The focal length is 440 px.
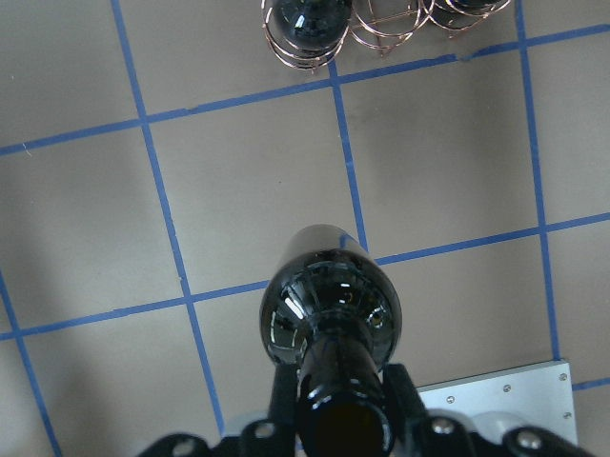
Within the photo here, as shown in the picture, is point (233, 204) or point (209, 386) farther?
point (209, 386)

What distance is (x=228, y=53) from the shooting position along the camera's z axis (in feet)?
1.768

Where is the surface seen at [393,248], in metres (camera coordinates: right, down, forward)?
(0.110, 0.031, 0.585)

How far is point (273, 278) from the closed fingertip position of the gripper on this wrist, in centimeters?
8.2

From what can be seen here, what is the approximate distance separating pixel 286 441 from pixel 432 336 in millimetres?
539

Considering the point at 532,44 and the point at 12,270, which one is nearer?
the point at 532,44

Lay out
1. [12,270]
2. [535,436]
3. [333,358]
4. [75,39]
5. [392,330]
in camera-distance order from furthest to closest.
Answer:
[12,270], [75,39], [392,330], [333,358], [535,436]

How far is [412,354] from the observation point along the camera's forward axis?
2.007 feet

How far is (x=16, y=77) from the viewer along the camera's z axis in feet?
1.765

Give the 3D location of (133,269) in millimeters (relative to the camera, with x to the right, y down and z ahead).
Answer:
(-234, 59, 583)

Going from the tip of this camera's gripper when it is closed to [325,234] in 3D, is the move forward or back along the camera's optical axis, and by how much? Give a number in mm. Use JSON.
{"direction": "forward", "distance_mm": 118}

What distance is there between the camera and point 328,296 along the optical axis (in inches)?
7.97

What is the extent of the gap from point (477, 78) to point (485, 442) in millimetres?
524

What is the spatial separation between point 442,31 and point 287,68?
195mm

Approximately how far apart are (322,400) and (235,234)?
1.517ft

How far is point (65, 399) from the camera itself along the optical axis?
61.4 centimetres

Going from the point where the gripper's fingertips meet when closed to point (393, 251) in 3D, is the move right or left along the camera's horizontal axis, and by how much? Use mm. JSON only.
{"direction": "right", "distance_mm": 99}

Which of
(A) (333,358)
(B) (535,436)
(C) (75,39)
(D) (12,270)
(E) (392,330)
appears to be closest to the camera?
(B) (535,436)

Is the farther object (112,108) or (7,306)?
(7,306)

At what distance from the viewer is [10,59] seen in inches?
21.03

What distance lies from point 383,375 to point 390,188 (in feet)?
1.437

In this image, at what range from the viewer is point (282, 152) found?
561 mm

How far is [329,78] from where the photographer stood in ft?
1.792

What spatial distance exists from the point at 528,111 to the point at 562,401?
0.405m

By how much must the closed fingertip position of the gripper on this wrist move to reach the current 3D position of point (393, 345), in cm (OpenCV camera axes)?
(3.1, 0.0, 6.3)

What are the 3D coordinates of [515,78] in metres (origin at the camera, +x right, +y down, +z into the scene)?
(0.256, -0.185, 0.551)

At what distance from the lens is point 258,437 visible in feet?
0.358
